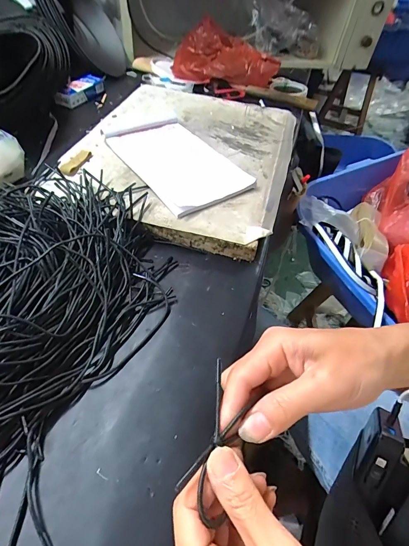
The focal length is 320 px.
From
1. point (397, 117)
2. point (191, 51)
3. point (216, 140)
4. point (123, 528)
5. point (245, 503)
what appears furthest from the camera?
point (397, 117)

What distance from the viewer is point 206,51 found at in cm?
82.4

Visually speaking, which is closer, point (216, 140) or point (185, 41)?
point (216, 140)

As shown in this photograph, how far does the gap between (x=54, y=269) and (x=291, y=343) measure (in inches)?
9.18

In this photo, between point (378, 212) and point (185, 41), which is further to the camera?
point (185, 41)

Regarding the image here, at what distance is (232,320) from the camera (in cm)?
33.4

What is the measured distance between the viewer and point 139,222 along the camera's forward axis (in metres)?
0.38

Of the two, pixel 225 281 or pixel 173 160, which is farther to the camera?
pixel 173 160

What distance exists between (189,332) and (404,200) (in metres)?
0.62

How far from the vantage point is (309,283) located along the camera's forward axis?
1263mm

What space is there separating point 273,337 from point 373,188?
0.68 meters

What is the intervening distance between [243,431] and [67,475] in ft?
0.46

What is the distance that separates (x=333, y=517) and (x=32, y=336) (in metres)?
0.31

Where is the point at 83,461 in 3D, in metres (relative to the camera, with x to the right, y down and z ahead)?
(-0.090, 0.140, 0.240)

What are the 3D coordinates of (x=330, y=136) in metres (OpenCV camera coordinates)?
(0.745, -0.809, 1.915)

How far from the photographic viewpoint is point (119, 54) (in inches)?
30.66

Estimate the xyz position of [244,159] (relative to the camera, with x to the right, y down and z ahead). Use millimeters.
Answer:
(61, -174, 495)

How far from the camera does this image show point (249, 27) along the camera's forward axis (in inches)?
33.91

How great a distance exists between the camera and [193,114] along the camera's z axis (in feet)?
1.93

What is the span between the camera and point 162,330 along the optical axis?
0.32 meters

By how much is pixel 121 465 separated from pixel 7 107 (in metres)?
0.51

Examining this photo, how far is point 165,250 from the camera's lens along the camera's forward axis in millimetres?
389

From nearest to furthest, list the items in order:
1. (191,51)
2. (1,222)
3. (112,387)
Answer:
(112,387) → (1,222) → (191,51)
